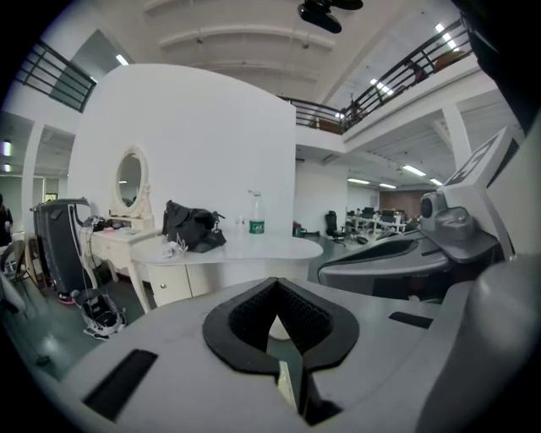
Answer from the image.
For this image, determine the depth of the dressing table. Use centimeters. Say it as you would aloud. It may not be in the frame, in which case answer 'none'. sixty-seven centimetres
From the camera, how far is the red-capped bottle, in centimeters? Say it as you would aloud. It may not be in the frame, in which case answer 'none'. none
In this image, is the point at (x=303, y=164) over 200 centimetres away from the camera? (Y/N) Y
